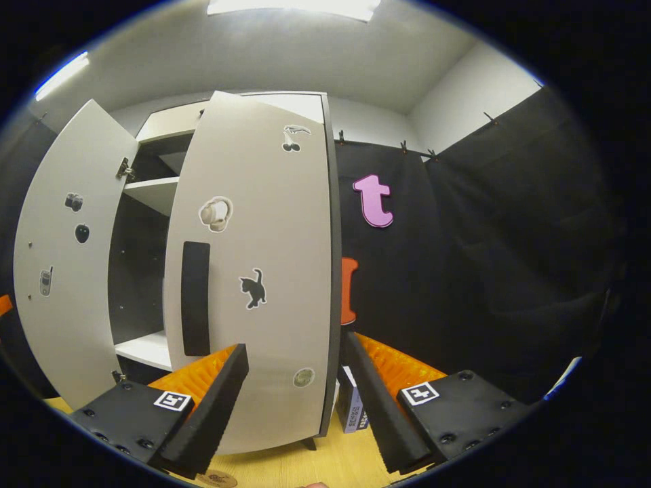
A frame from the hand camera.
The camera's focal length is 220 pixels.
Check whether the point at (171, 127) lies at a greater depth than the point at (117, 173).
yes
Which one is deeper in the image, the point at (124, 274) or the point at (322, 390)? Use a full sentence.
From the camera's viewpoint, the farther of the point at (322, 390) and the point at (124, 274) is the point at (124, 274).
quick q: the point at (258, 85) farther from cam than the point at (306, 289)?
yes
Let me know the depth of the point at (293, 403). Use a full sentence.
The camera sees the point at (293, 403) at a depth of 11.2 inches.
